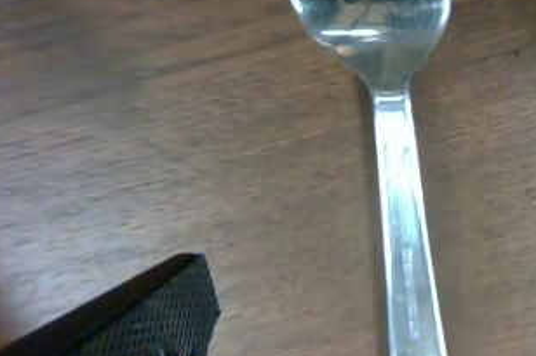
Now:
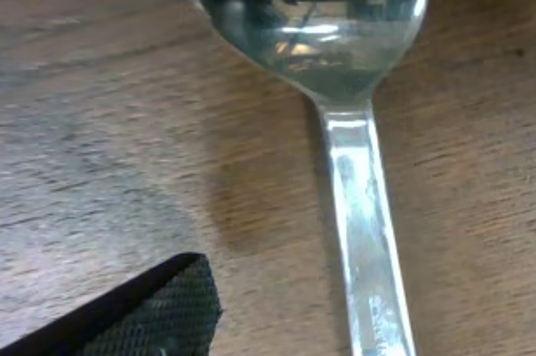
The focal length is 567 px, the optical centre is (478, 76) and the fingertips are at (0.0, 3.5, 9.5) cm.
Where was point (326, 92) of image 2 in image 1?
[376, 80]
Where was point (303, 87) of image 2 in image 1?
[361, 74]
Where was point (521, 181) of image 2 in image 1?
[520, 155]
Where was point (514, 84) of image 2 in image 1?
[512, 76]
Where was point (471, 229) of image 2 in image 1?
[481, 196]
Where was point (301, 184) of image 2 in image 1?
[353, 157]
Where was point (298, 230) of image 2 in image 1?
[348, 195]
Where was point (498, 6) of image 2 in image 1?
[500, 17]
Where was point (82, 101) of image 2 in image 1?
[197, 89]
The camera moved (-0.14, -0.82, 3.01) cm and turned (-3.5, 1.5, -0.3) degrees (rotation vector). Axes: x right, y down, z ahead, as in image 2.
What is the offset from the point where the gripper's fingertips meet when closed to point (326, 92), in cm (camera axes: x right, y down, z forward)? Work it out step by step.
Same point in image 1: (376, 80)
Lens distortion: small
Corrected for the turn = (376, 80) rotated by (3.5, -1.5, 0.3) degrees = (361, 45)
Parallax in y = 45 - 92 = -47 px
Pixels from centre = 45 - 76 = -31 px
Depth = (focal length × move down - pixels from centre × move ahead) / parallax = (567 × (-0.82) - (-31) × 3.01) / (-47) = (-464.94 - (-93.31)) / (-47) = -371.63 / (-47) = 7.9 cm
Right of the camera = (x - centre x) × depth / focal length = (326 - 478) × 7.9 / 567 = -2.1 cm
Down from the camera = (y - centre y) × depth / focal length = (92 - 76) × 7.9 / 567 = 0.2 cm
From the fingertips = (right, down, depth) - fingertips = (-2.1, 0.2, 7.9) - (0.0, 3.5, 9.5) = (-2.1, -3.3, -1.6) cm
Between the fingers? no
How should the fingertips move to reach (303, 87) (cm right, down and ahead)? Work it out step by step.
Same point in image 1: (361, 74)
Lens distortion: small
Corrected for the turn = (361, 74) rotated by (3.5, -1.5, 0.3) degrees = (345, 39)
Parallax in y = 39 - 87 = -48 px
Pixels from centre = 39 - 76 = -37 px
Depth = (focal length × move down - pixels from centre × move ahead) / parallax = (567 × (-0.82) - (-37) × 3.01) / (-48) = (-464.94 - (-111.37)) / (-48) = -353.57 / (-48) = 7.4 cm
Right of the camera = (x - centre x) × depth / focal length = (303 - 478) × 7.4 / 567 = -2.3 cm
Down from the camera = (y - centre y) × depth / focal length = (87 - 76) × 7.4 / 567 = 0.1 cm
From the fingertips = (right, down, depth) - fingertips = (-2.3, 0.1, 7.4) - (0.0, 3.5, 9.5) = (-2.3, -3.4, -2.1) cm
Between the fingers? no
